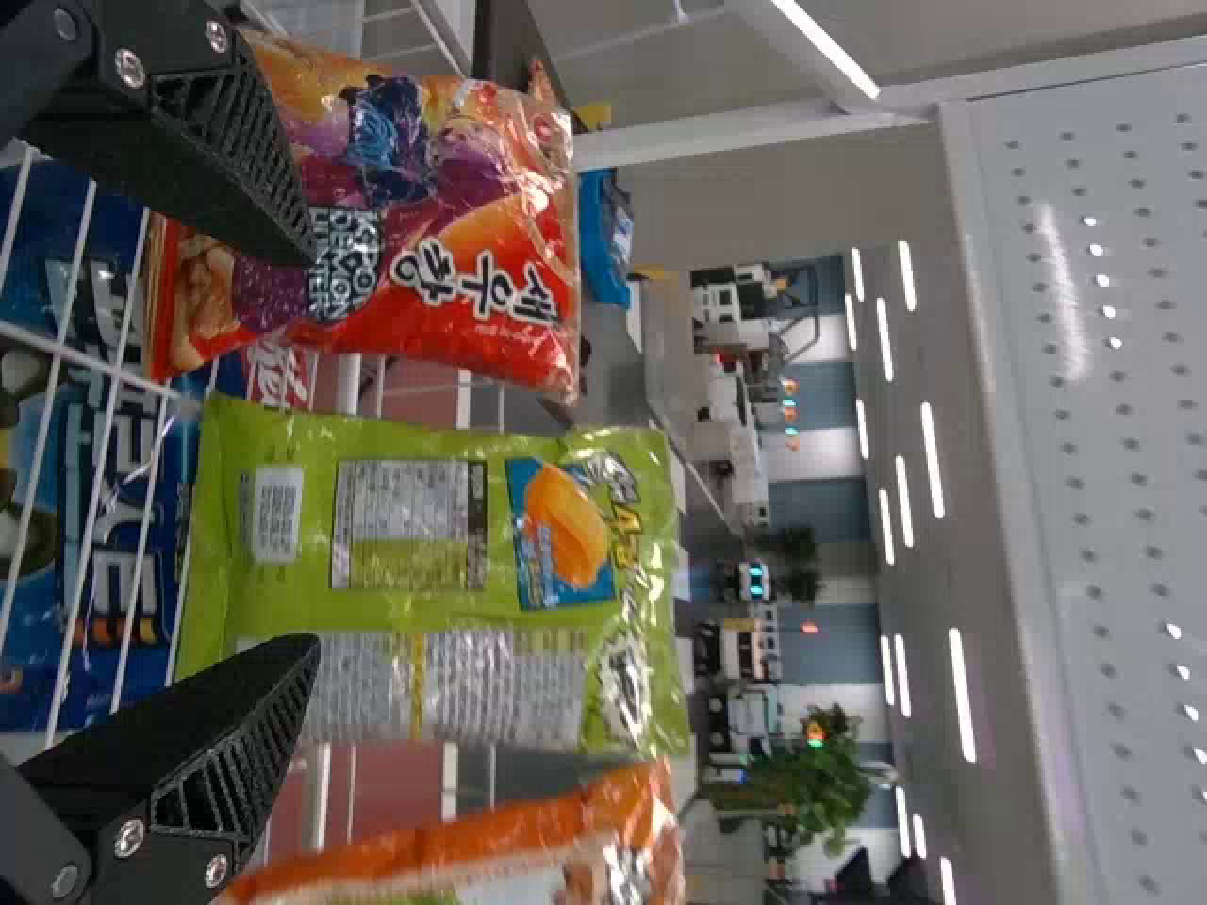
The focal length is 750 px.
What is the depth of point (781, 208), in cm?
215.6
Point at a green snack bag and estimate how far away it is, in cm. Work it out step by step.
Location: (476, 574)
Endpoints: (192, 560), (669, 599)
Size in pixels = sqrt((669 - 192)**2 + (599 - 560)**2) = 479 px
True size ~ 21.7 cm
Depth = focal length * true size / size in pixels = 750 * 21.7 / 479 = 34.0 cm
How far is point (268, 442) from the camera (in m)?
0.31
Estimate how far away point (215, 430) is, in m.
0.32
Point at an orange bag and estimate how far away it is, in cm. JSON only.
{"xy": [596, 847], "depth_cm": 30.0}
